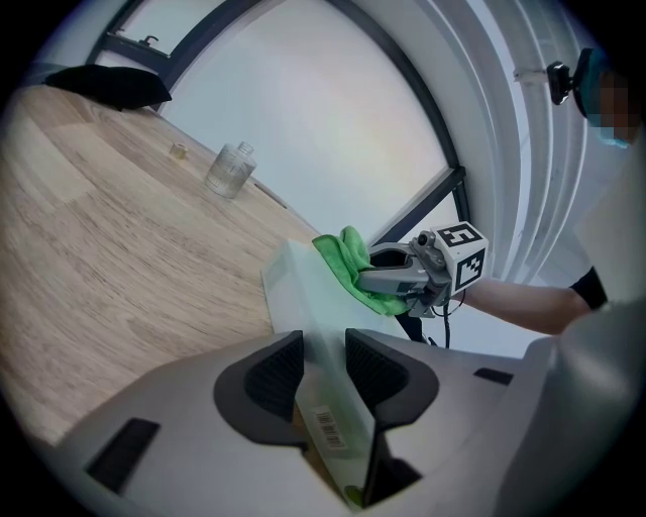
In the actual world, the spot at <298, 294> is how far from point <321, 290>?
=> 0.021 metres
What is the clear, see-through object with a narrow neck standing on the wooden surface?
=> It is an empty-looking glass bottle.
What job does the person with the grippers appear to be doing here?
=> Wiping a box with a cloth
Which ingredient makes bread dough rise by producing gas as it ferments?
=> Yeast
Distance from point <301, 392> to point <195, 198>?
=> 0.252 metres
What distance separates the spot at <298, 294> from the camera?
=> 0.119 metres
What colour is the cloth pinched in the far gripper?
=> The cloth is bright green.
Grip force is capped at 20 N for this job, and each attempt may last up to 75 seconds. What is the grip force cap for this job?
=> 20 N
